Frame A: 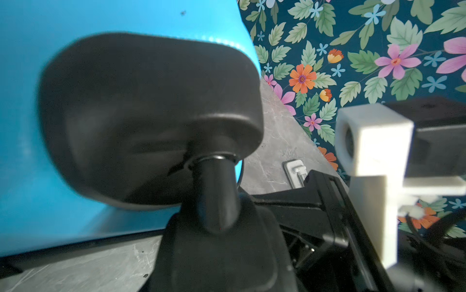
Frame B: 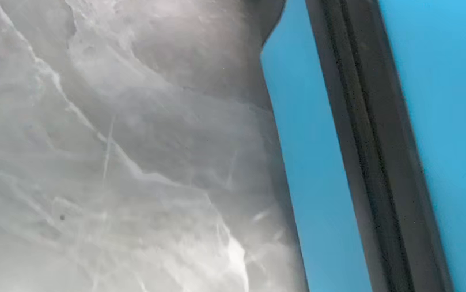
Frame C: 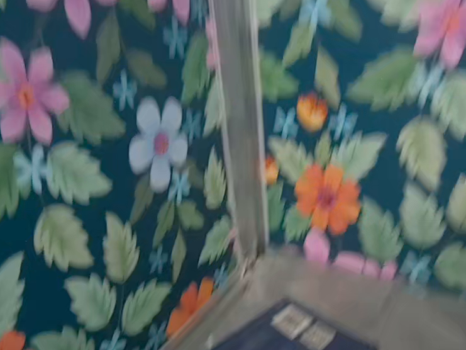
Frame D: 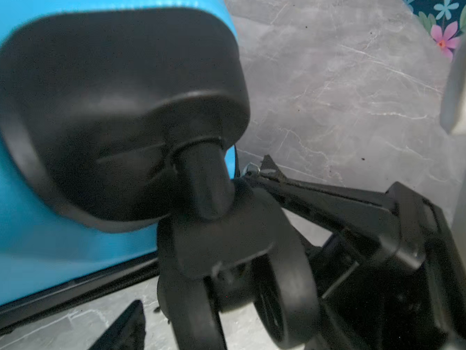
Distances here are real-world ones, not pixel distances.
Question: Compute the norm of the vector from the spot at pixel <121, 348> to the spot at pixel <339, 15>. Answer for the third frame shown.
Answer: Around 39.6 centimetres.

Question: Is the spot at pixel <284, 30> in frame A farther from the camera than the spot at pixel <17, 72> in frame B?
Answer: Yes.

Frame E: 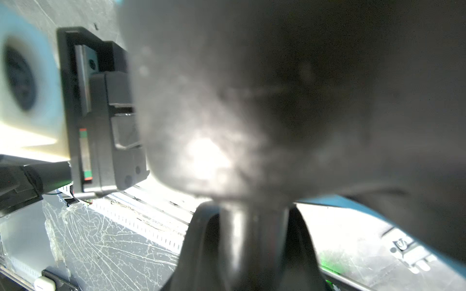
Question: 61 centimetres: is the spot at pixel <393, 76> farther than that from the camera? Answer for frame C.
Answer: No.

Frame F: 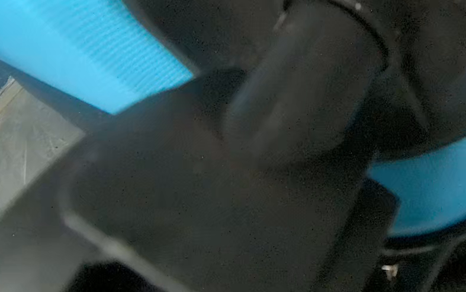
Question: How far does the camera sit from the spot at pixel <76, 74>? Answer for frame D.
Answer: Around 5.9 centimetres.

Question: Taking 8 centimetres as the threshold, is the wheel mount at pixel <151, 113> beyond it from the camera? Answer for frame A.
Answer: No.

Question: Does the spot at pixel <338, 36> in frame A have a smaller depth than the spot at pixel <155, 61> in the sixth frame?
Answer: No.

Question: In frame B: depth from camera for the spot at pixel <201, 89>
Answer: Around 24.6 centimetres.

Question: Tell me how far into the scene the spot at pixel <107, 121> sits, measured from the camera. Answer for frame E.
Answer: Around 10.2 centimetres.

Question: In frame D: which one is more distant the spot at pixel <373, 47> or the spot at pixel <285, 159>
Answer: The spot at pixel <373, 47>.

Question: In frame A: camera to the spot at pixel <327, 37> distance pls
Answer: Around 43.3 centimetres.

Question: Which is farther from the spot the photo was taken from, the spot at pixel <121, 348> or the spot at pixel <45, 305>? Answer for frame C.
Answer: The spot at pixel <121, 348>.

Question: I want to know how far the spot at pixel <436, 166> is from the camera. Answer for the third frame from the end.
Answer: Around 30.0 centimetres.

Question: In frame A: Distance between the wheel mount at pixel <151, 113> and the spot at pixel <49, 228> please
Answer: Around 6.6 centimetres.

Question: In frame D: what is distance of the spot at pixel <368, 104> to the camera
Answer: Around 32.1 centimetres.

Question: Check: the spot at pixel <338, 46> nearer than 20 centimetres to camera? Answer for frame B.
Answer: Yes.

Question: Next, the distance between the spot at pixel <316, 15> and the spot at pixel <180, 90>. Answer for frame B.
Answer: Around 11.6 centimetres.

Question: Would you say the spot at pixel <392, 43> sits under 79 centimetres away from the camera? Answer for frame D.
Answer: Yes.

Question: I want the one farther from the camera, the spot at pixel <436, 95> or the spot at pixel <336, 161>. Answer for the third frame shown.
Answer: The spot at pixel <336, 161>.

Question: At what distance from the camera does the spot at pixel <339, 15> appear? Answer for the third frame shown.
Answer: Around 46.3 centimetres.

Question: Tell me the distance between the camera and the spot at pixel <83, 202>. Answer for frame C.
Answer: Around 38.2 centimetres.

